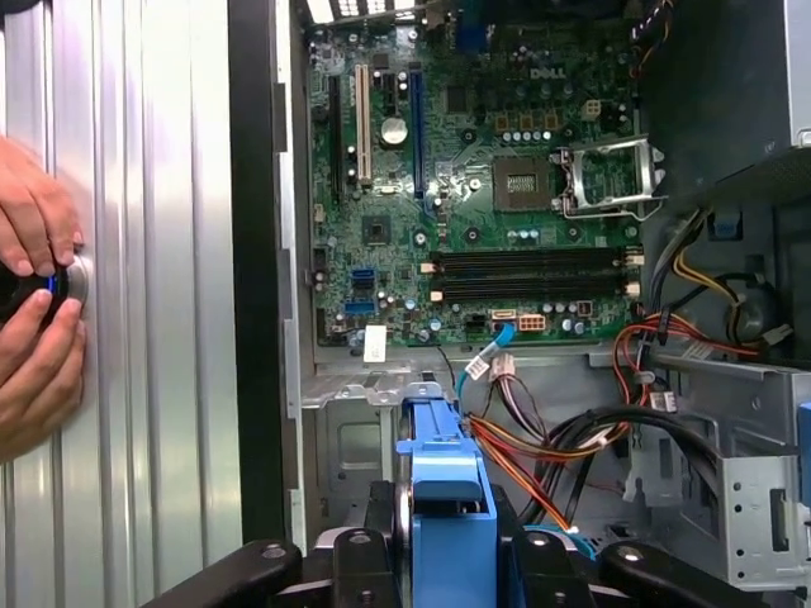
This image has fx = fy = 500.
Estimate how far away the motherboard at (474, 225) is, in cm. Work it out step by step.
Actual size ≈ 23.0 cm
Edges: (473, 32), (476, 341)
Size in the image = sqrt((476 - 473)^2 + (341 - 32)^2) = 309 px
Depth = focal length * actual size / size in the image = 500 * 23.0 / 309 = 37.2 cm
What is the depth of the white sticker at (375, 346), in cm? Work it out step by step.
Actual size ≈ 2.3 cm
Edges: (375, 326), (375, 361)
Size in the image = 361 - 326 = 35 px
Depth = focal length * actual size / size in the image = 500 * 2.3 / 35 = 32.9 cm
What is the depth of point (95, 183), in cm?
39.7
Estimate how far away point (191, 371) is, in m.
0.39
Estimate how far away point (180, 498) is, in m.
0.39
